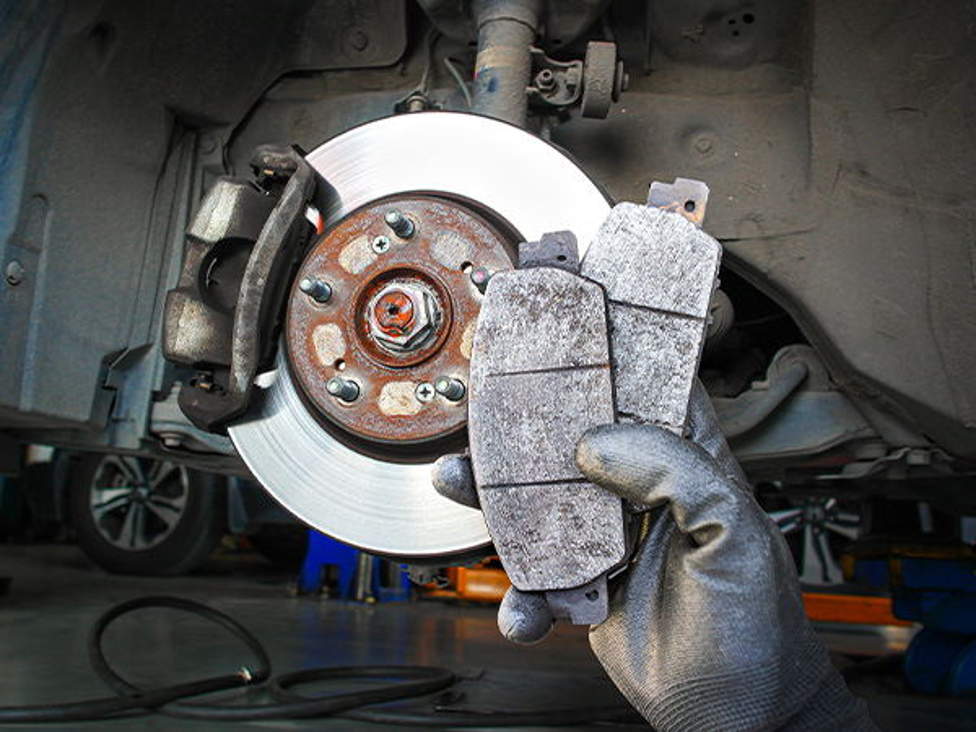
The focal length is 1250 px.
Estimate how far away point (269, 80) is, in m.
1.131
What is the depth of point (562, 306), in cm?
66.6
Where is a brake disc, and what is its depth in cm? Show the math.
Position in the image: (389, 379)
Edges: (324, 532), (474, 116)
Apparent span = √((474 - 324)² + (532 - 116)²) = 442 px
Actual span ≈ 27.8 cm
Depth = focal length × actual span / apparent span = 1250 × 27.8 / 442 = 78.6 cm
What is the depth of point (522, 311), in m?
0.669
